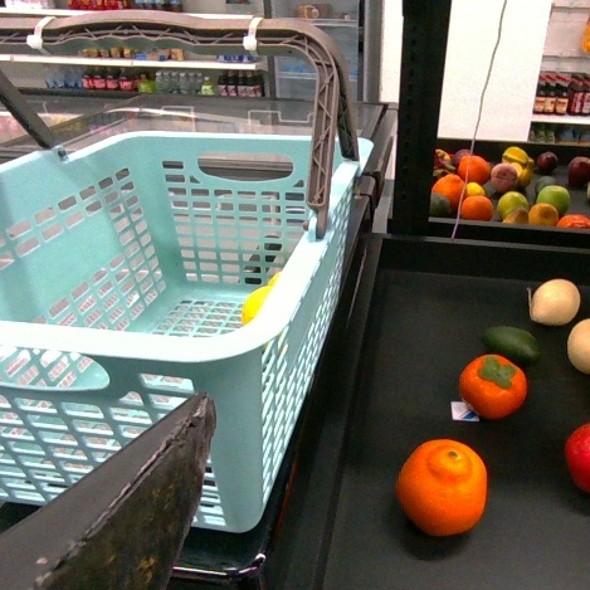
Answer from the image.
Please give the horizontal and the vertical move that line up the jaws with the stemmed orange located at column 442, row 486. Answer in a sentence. The alignment correction needed for the stemmed orange located at column 442, row 486 in the tool frame is 6.2 cm to the right and 32.0 cm down.
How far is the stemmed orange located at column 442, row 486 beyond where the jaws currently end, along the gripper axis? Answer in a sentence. In the gripper's forward direction, the gap from the tips to the stemmed orange located at column 442, row 486 measures 25.4 cm.
